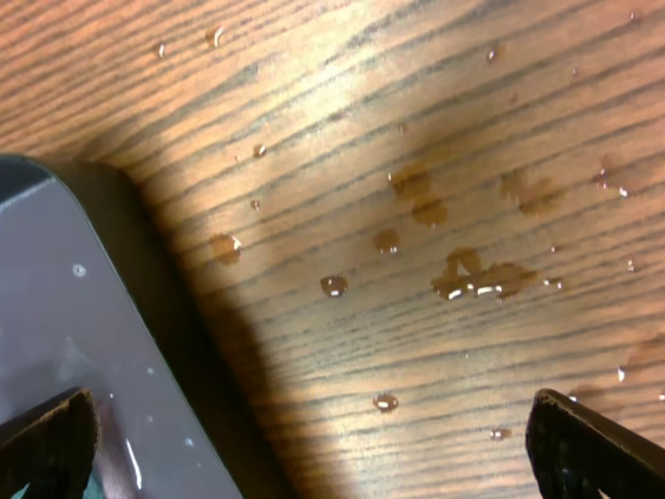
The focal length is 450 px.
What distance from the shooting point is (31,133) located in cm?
16.8

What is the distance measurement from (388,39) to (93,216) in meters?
0.108

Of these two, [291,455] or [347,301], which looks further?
[291,455]

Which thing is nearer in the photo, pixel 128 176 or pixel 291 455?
pixel 128 176

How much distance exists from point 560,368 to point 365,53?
0.439ft

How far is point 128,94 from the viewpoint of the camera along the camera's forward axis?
159 mm

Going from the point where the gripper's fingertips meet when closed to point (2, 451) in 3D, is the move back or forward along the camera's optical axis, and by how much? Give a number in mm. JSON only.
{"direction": "back", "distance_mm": 30}

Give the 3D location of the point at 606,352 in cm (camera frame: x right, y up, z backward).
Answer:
(10.0, -3.8, -16.8)

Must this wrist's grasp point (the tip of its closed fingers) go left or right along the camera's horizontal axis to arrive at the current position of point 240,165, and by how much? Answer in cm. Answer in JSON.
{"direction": "left", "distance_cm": 2.9}

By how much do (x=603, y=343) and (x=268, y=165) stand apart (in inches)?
5.41

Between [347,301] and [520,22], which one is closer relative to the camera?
[520,22]

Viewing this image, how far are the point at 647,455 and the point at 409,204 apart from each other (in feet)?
0.344

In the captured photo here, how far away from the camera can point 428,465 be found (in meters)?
0.191

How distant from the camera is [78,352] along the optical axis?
18.9 centimetres

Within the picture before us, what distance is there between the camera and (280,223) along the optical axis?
0.167 metres

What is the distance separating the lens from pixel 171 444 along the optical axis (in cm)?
19.8

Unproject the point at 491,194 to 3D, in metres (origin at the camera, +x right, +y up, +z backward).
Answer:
(0.054, 0.019, -0.156)

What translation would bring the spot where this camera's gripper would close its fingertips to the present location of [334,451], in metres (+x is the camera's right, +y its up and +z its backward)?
(0.006, -0.053, -0.100)

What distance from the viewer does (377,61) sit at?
0.483ft

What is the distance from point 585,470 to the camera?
79mm

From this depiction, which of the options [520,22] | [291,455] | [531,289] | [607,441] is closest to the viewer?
[607,441]

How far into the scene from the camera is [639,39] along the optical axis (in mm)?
138

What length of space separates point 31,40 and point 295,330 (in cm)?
14.6

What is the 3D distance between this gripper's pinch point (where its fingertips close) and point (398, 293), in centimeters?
8.3

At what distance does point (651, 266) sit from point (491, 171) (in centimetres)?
6.4

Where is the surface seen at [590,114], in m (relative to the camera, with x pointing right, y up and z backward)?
(0.082, 0.043, -0.145)

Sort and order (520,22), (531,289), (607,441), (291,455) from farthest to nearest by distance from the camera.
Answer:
1. (291,455)
2. (531,289)
3. (520,22)
4. (607,441)
